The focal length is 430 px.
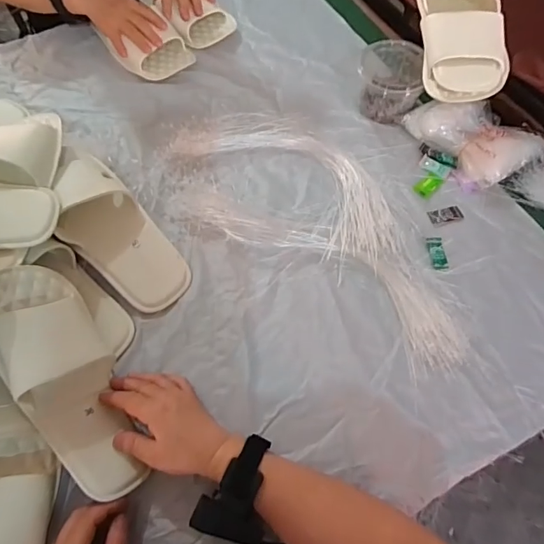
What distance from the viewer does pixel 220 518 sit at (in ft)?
1.421

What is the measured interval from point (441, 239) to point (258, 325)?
279 mm

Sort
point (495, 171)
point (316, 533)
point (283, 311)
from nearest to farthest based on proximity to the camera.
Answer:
point (316, 533) < point (283, 311) < point (495, 171)

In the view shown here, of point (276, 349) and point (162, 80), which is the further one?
point (162, 80)

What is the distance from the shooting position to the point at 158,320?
55.4cm

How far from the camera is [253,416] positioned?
495mm

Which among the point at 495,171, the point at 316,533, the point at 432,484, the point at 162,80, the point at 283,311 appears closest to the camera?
the point at 316,533

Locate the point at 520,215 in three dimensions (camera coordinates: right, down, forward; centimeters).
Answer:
(35.2, -8.0, 61.6)

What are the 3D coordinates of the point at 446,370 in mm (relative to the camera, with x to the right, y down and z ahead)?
(204, 115, 514)

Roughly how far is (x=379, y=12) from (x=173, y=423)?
0.826 meters

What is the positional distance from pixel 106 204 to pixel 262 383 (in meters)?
0.322

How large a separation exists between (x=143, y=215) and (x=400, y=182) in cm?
37.8

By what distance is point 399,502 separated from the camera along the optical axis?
18.39 inches

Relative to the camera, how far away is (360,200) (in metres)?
0.613

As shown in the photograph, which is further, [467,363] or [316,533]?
[467,363]

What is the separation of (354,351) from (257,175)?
0.980ft

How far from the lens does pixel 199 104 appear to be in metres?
0.716

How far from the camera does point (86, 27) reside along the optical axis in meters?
0.807

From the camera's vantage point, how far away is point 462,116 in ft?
2.103

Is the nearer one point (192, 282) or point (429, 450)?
point (429, 450)

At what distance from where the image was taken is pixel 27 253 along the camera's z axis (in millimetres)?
512

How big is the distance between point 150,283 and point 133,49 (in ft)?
1.466

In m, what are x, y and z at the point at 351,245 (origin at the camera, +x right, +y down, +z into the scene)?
(0.106, -0.036, 0.580)
